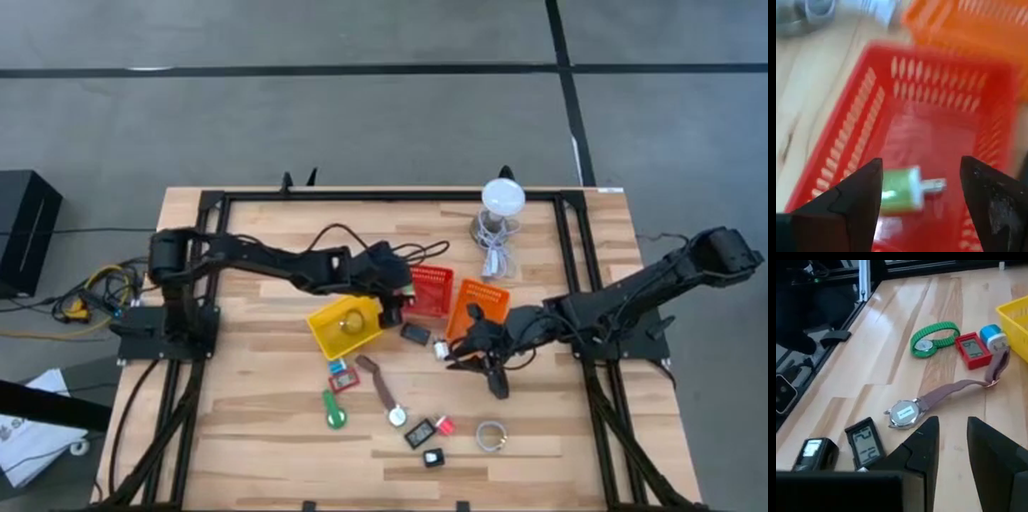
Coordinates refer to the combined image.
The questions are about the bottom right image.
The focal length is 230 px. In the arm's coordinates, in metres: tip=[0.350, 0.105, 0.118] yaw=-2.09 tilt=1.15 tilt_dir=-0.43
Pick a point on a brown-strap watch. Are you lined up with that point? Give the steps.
Brown-strap watch: at (938, 396)
Where the gripper would land if it went straight down: (972, 509)
Offset right in the image ≈ -0.024 m
Offset up in the image ≈ 0.125 m
Image right, in the arm's axes = (cos(yaw), sin(yaw)) = (cos(-2.09), sin(-2.09)) = (-0.496, -0.868)
Image up, in the arm's axes = (-sin(yaw), cos(yaw)) = (0.868, -0.496)
Move = offset right * image right + offset up * image up = -0.024 * (-0.496, -0.868) + 0.125 * (0.868, -0.496) = (0.120, -0.041) m
New position = tip + move = (0.350, 0.105) + (0.120, -0.041) = (0.470, 0.064) m
Length of the move = sqrt(0.120^2 + (-0.041)^2) = 0.127 m
Lined up (within 0.02 m)? 0.127 >= 0.02, so no
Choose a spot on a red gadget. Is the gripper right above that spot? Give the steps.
Red gadget: at (971, 349)
Where the gripper would land if it went straight down: (972, 509)
Offset right in the image ≈ 0.026 m
Offset up in the image ≈ 0.209 m
Image right, in the arm's axes = (cos(yaw), sin(yaw)) = (cos(-2.09), sin(-2.09)) = (-0.496, -0.868)
Image up, in the arm's axes = (-sin(yaw), cos(yaw)) = (0.868, -0.496)
Move = offset right * image right + offset up * image up = 0.026 * (-0.496, -0.868) + 0.209 * (0.868, -0.496) = (0.169, -0.126) m
New position = tip + move = (0.350, 0.105) + (0.169, -0.126) = (0.519, -0.021) m
Length of the move = sqrt(0.169^2 + (-0.126)^2) = 0.211 m
Lined up (within 0.02 m)? 0.211 >= 0.02, so no
